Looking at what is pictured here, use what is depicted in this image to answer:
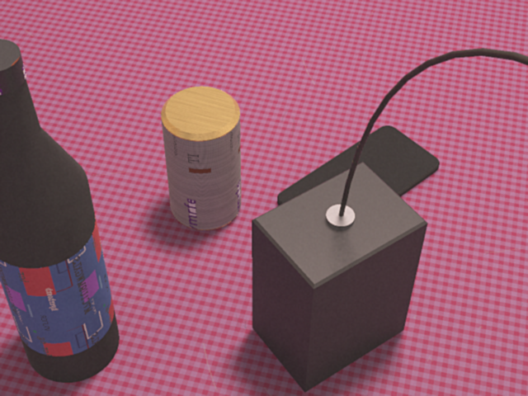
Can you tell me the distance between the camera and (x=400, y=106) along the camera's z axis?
0.930m

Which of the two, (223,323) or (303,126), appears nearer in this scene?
(223,323)

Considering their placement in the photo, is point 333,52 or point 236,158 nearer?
point 236,158

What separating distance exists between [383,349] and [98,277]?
24.3 centimetres

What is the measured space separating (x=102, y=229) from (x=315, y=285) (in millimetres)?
283

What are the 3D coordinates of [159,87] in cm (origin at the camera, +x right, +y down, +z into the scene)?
(-11.0, -11.7, 94.7)

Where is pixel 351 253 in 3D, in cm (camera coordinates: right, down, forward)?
(6.0, 3.9, 61.9)

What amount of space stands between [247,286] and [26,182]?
26.9 cm

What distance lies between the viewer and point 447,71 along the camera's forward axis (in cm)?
96.8

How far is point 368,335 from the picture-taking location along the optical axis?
70.7 cm

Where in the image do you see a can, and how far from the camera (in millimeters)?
(203, 157), 741 millimeters

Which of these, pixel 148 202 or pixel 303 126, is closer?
pixel 148 202

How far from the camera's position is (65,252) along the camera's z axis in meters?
0.599

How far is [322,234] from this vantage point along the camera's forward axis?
0.630m

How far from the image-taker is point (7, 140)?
1.775 feet

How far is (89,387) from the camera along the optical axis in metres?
0.709

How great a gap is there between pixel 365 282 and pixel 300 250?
0.058 meters

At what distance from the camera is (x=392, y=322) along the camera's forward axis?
720 mm
